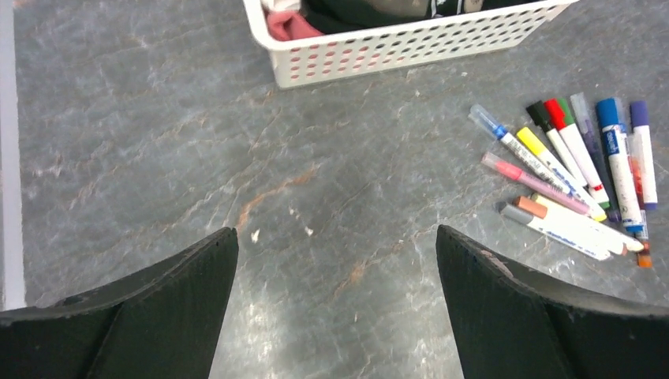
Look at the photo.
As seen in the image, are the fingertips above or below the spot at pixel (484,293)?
above
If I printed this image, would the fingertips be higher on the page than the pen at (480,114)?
no
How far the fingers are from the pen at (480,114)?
roughly 26.7 cm
